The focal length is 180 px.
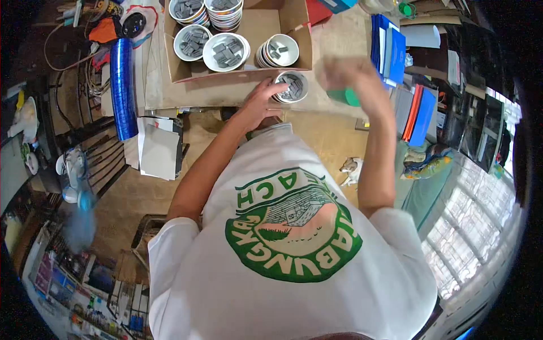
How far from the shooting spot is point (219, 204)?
1.026 feet

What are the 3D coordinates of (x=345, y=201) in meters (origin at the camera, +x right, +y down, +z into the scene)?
(0.150, 0.067, 0.276)

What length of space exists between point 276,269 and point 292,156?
0.681 feet

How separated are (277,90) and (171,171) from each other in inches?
33.33

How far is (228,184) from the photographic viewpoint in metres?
0.333

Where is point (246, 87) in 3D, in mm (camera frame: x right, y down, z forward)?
(-43, -238, 516)

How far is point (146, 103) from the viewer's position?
0.464 m

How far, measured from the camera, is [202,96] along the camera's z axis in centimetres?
49.5

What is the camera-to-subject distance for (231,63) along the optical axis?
1.047ft

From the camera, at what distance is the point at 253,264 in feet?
0.605

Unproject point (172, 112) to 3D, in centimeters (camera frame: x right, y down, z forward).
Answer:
(-42.4, -24.3, 74.1)

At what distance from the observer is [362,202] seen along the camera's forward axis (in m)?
0.355

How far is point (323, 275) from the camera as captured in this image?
0.166 meters

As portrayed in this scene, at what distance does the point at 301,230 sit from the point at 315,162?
0.472ft

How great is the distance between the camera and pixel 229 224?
0.253 m

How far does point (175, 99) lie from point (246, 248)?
0.478m
